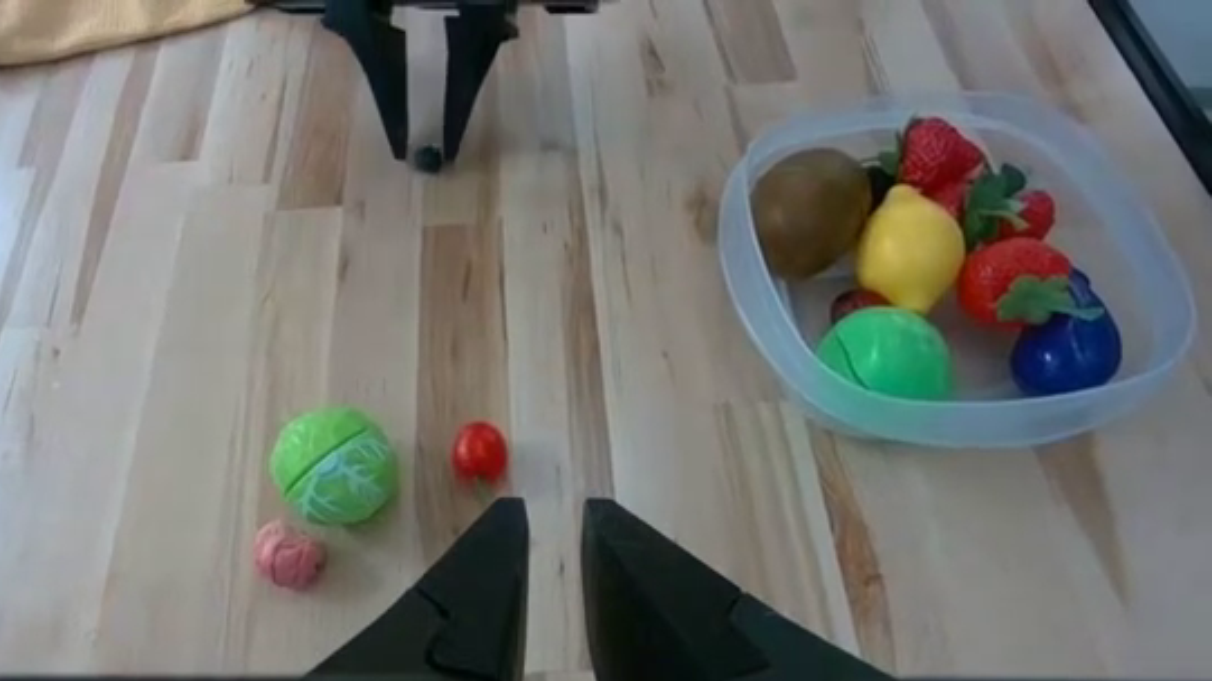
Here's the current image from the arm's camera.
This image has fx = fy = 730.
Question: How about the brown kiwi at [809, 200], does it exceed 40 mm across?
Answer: Yes

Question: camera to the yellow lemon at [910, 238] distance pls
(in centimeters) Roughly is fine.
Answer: 31 cm

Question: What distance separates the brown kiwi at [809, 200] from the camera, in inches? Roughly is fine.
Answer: 12 in

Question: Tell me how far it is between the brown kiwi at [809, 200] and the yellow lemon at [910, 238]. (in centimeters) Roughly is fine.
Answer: 4 cm

